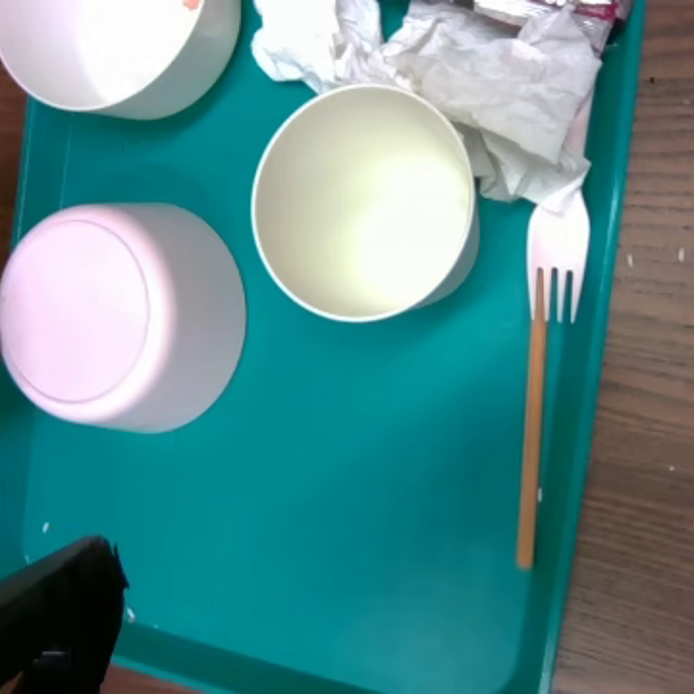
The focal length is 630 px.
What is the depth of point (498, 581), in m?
0.28
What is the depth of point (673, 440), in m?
0.26
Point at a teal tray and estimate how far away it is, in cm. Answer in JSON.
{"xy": [309, 519], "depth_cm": 29.8}
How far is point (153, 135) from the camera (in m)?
0.32
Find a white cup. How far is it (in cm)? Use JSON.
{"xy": [124, 58], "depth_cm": 32.1}
